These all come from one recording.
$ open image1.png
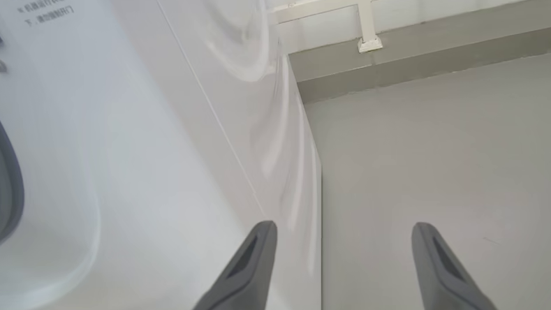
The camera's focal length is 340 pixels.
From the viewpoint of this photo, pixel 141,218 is 11 inches away.
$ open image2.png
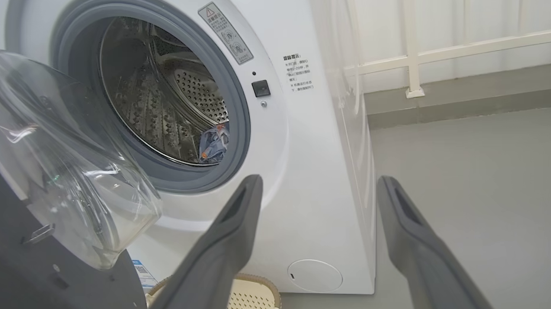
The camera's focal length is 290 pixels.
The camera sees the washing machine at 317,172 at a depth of 17 inches.
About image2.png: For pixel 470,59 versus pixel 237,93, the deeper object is pixel 470,59.
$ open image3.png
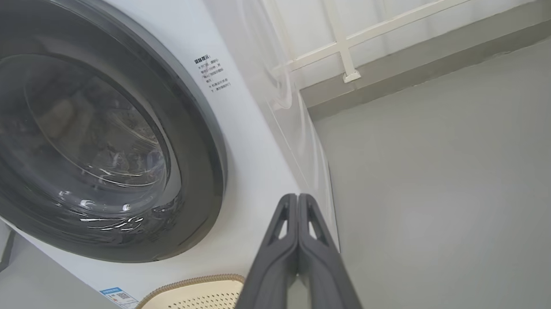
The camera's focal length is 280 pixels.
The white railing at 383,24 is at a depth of 47 inches.
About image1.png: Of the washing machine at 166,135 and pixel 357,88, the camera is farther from pixel 357,88.
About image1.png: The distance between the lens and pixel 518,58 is 37 inches.
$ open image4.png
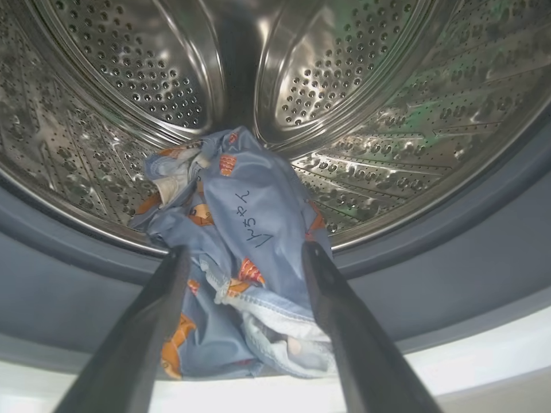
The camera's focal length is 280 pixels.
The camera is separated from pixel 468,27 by 13 inches.
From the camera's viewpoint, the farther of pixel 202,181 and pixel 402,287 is pixel 202,181.
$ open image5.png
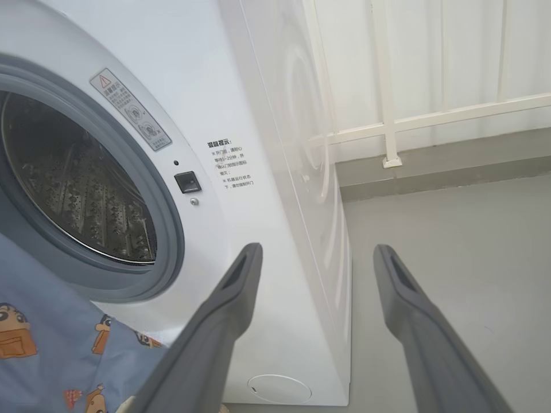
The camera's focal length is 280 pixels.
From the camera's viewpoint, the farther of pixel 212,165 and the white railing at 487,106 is the white railing at 487,106.
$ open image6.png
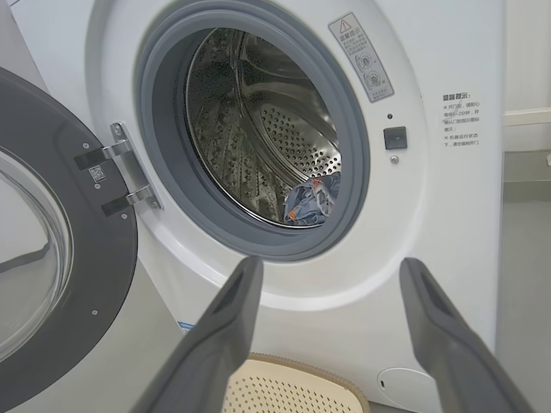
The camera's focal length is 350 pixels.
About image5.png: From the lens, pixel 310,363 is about 16 inches away.
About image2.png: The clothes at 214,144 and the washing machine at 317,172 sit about 11 inches from each other.
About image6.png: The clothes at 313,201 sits 22 inches from the camera.
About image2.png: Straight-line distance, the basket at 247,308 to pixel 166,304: 23 inches.
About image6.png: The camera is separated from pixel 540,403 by 18 inches.
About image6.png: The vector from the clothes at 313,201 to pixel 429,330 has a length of 19 inches.
